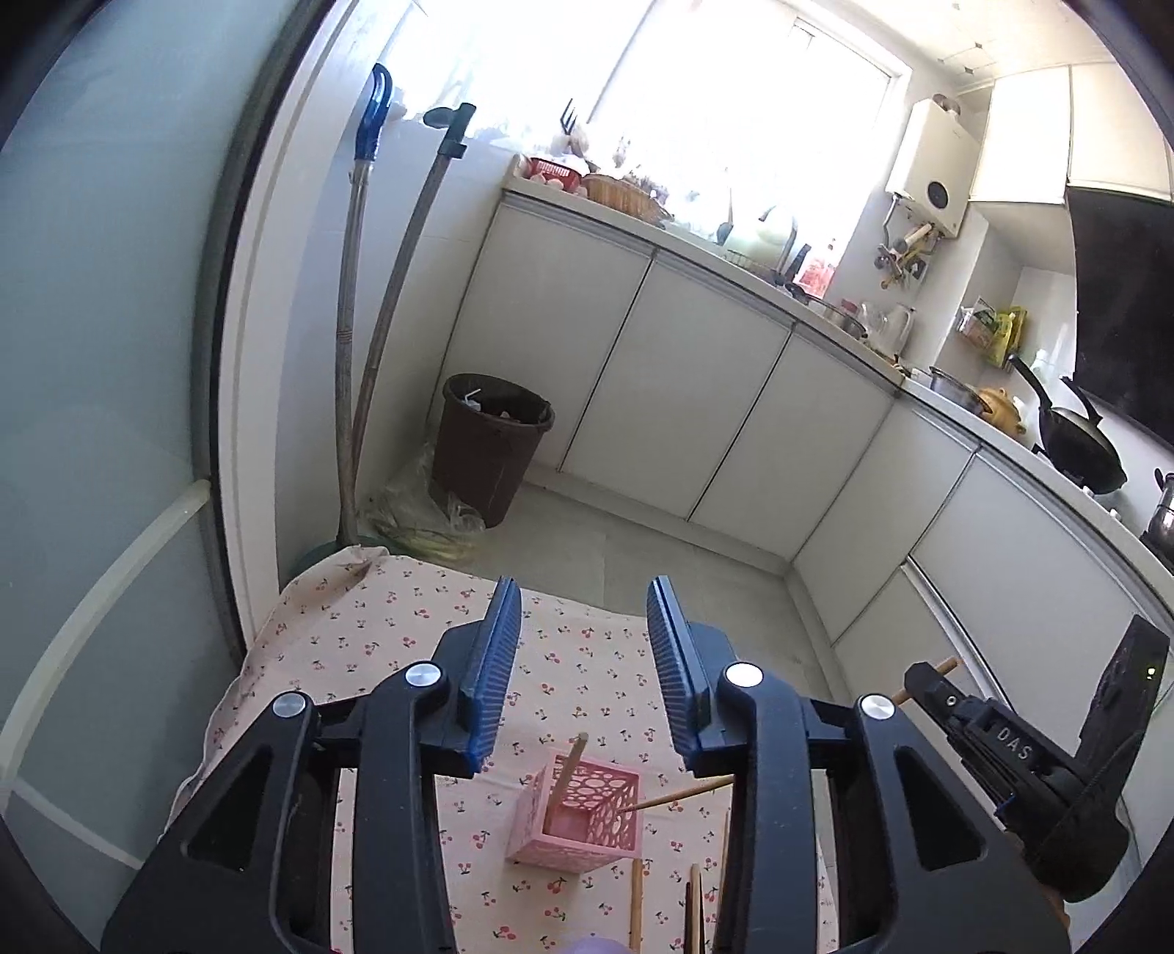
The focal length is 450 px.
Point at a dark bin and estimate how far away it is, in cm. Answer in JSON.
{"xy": [483, 448], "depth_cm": 92.5}
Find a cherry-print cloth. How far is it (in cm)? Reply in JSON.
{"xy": [365, 614], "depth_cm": 43.0}
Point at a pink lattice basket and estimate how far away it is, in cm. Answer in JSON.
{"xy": [588, 833], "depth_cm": 29.5}
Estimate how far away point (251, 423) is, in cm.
26.0
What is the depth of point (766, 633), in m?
1.135
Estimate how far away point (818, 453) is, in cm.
119.0
